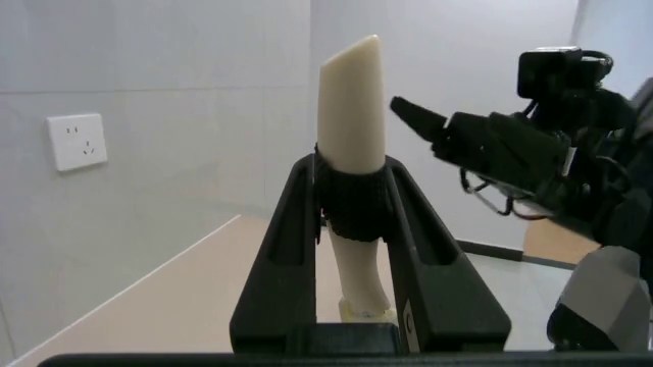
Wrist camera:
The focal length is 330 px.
Question: distance from camera to the point at (x=352, y=241)?
Answer: 11.0 cm.

